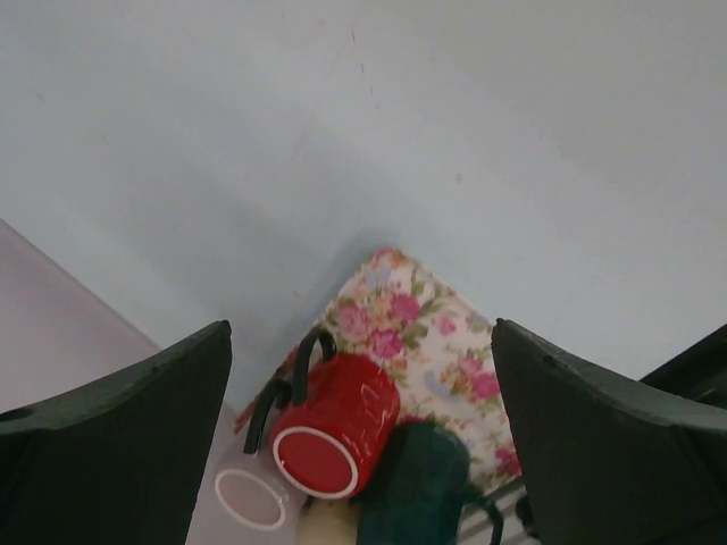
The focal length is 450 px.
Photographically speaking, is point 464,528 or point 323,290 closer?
point 323,290

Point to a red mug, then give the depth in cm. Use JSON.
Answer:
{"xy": [337, 424], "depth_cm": 32.0}

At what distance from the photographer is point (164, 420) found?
100 millimetres

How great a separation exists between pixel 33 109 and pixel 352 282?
1.082ft

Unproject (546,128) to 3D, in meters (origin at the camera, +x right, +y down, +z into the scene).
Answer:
(0.111, -0.091, 0.272)

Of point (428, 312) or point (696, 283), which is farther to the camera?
point (428, 312)

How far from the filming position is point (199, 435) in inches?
4.73

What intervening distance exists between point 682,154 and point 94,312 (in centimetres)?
55.1

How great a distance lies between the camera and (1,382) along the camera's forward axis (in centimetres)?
42.8

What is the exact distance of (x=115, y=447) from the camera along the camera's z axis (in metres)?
0.08

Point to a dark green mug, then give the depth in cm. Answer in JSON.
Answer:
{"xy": [420, 492], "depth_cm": 33.2}

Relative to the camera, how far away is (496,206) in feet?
0.99

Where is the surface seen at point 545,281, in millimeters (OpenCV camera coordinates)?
(125, 3, 311)

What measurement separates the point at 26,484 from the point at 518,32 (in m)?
0.29

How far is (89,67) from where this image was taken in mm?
358

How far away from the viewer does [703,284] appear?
0.917ft

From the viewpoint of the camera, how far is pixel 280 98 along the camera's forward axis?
1.043 ft

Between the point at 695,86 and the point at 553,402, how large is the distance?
0.776ft

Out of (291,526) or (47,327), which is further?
(47,327)
